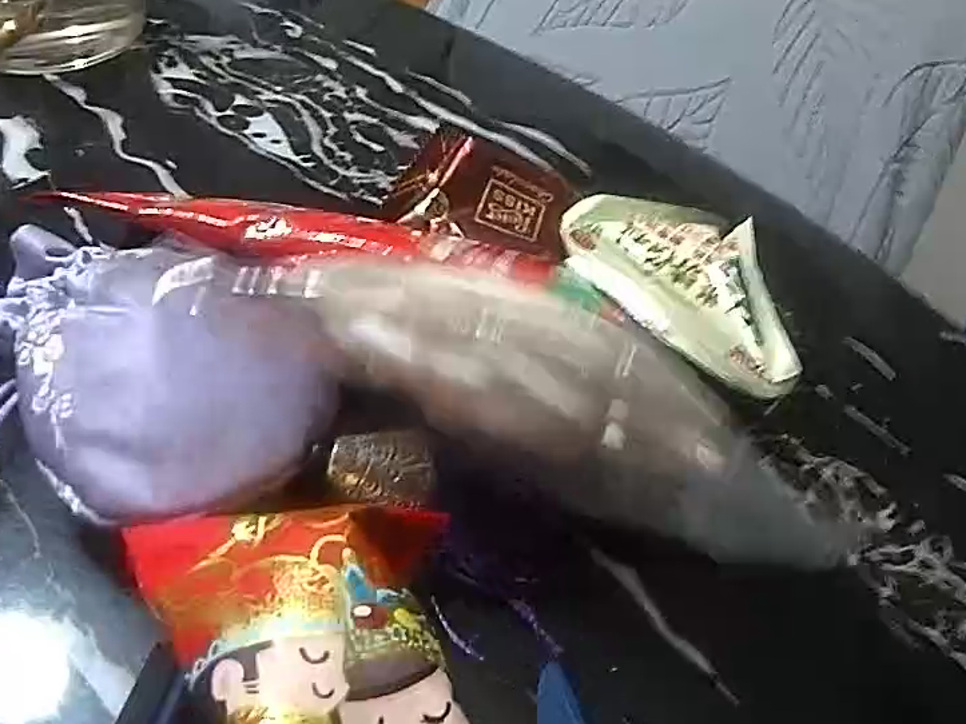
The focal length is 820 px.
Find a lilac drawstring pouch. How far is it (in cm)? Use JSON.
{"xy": [169, 397], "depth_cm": 12.8}
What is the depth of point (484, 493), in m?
0.154
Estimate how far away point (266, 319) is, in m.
0.130
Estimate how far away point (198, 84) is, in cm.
27.0
